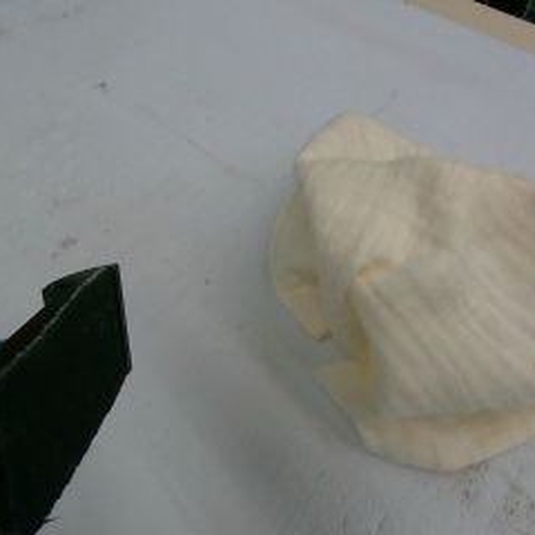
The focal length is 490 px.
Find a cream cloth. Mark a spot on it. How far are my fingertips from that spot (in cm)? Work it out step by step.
Where the fingertips would meet: at (323, 295), depth ≈ 11.2 cm
Cream cloth: at (424, 241), depth ≈ 16.1 cm
Ahead = object depth − fingertip depth = 16.1 − 11.2 = 4.9 cm
Right of the fingertips ≈ 3.8 cm
Down from the fingertips ≈ -1.5 cm
Straight-line distance = √(ahead² + right² + down²) = √(4.9² + 3.8² + (-1.5)²) = 6.4 cm
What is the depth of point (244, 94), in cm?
33.9
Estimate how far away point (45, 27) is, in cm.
39.7
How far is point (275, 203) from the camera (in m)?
0.279
